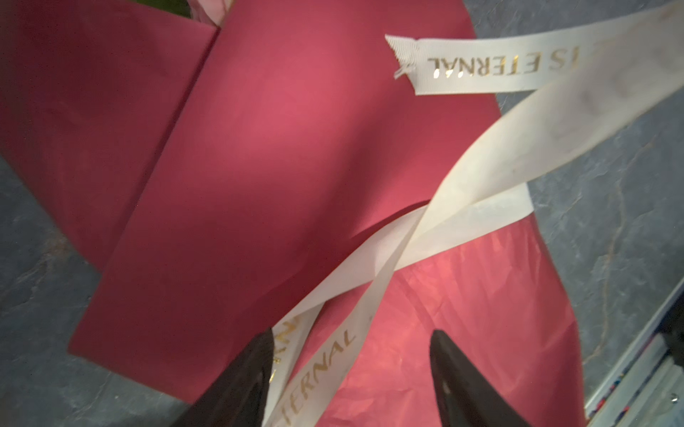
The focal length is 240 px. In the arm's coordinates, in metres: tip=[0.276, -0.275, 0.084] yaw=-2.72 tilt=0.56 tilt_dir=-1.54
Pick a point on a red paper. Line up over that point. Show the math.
Red paper: pixel (100, 63)
Going straight down, the gripper lands at: (329, 317)
Offset right in the image: about -0.092 m
Offset up in the image: about 0.103 m
Image right, in the arm's axes = (cos(yaw), sin(yaw)) = (cos(-2.72), sin(-2.72)) = (-0.912, -0.409)
Image up, in the arm's axes = (-sin(yaw), cos(yaw)) = (0.409, -0.912)
Move = offset right * image right + offset up * image up = -0.092 * (-0.912, -0.409) + 0.103 * (0.409, -0.912) = (0.126, -0.056) m
New position = tip + move = (0.276, -0.275) + (0.126, -0.056) = (0.402, -0.331) m
Length of the move = sqrt(0.126^2 + (-0.056)^2) = 0.138 m
Lined up before moving (within 0.02 m)? 0.138 >= 0.02, so no
